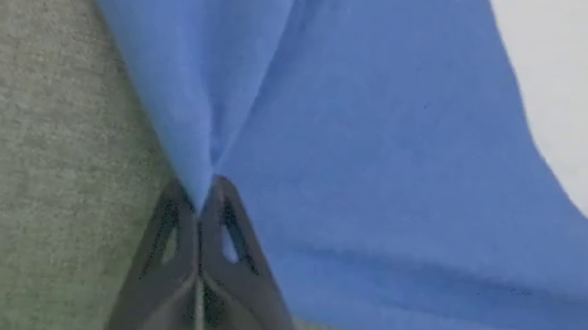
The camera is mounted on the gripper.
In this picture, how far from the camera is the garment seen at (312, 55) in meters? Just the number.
0.129

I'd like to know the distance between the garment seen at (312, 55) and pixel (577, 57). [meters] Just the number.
0.091

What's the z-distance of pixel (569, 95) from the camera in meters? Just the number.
0.174

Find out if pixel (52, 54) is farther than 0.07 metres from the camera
yes

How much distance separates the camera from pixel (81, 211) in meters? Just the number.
0.102

